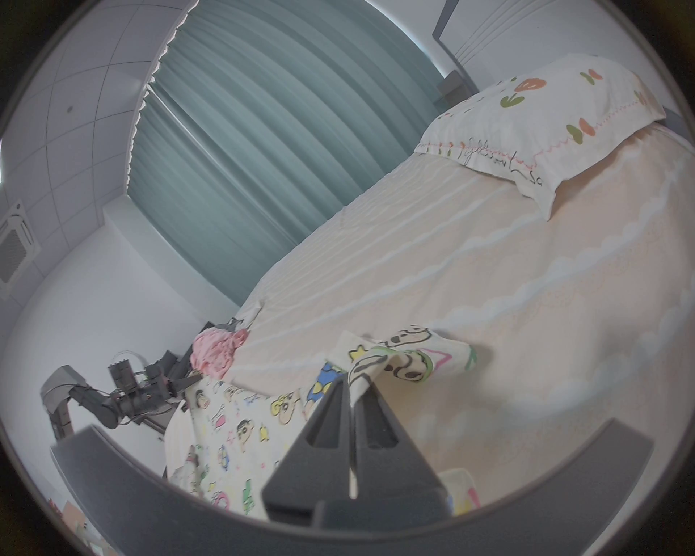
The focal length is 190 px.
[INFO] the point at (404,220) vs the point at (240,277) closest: point at (404,220)
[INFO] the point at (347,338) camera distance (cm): 19.5
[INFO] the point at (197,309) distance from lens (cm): 208.1
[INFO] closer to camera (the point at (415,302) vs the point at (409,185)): point at (415,302)
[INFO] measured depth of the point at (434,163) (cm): 43.8
